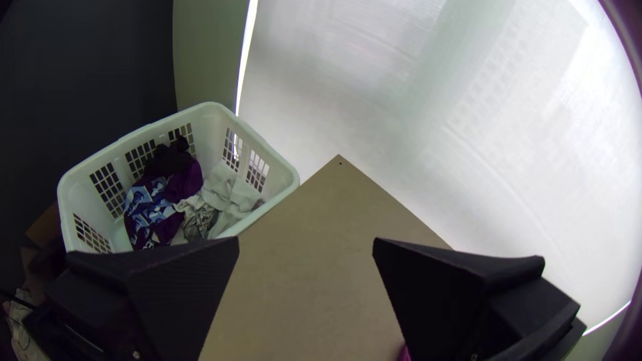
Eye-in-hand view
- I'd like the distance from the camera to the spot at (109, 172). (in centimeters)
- 46.5 cm.
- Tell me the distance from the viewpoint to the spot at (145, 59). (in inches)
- 30.3 in.
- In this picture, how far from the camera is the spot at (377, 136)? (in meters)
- 0.563 m.
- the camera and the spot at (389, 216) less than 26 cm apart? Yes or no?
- No.
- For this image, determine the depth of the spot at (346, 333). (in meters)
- 0.342 m.
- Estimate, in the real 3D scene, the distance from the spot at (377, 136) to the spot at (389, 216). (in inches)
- 8.1 in.
